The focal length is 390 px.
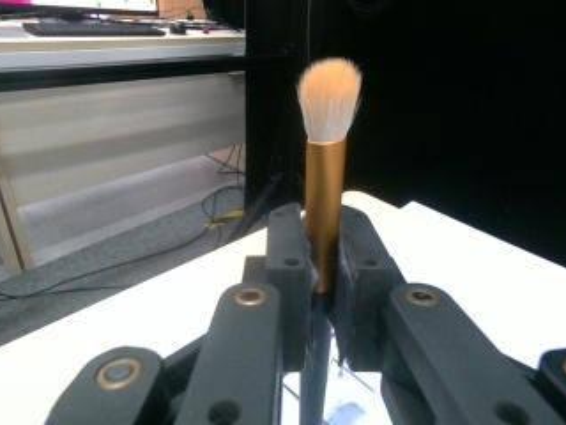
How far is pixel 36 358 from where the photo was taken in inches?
12.18

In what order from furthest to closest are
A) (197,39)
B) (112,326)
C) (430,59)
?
(197,39) > (430,59) > (112,326)

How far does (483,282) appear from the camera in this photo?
0.415m

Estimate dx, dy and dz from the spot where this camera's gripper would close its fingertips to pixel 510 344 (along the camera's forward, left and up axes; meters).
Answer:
(0.230, -0.196, -0.111)

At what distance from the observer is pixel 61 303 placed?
1.243 meters

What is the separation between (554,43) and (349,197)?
66.2 centimetres

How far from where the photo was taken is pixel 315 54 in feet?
4.230

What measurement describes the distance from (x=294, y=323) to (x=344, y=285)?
14mm

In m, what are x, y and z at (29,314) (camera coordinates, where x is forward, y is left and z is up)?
(1.192, 0.801, -0.321)

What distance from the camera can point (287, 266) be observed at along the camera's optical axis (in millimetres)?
77

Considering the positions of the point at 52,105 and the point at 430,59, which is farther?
the point at 52,105

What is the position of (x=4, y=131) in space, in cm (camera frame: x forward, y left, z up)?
(111.1, 82.1, 23.7)

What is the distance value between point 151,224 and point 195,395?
173.5 centimetres

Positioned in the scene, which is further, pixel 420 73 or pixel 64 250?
pixel 64 250

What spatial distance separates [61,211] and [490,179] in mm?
1591

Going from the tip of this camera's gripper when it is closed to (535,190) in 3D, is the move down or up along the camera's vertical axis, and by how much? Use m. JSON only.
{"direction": "up", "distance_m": 0.063}

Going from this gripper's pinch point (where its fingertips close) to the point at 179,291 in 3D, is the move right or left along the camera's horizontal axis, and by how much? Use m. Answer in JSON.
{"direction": "left", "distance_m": 0.114}

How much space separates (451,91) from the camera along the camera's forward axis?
1048 millimetres

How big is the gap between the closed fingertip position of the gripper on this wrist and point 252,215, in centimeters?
139.7

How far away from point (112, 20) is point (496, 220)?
1.473 metres

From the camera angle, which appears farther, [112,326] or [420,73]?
[420,73]

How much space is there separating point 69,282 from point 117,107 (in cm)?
63.6

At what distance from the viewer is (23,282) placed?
4.259ft

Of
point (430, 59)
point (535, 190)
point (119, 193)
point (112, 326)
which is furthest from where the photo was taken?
point (119, 193)

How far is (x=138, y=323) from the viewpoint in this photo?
0.350 meters

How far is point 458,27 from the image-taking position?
99.0 centimetres

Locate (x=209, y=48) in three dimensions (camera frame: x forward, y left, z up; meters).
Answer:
(1.389, 0.267, 0.595)
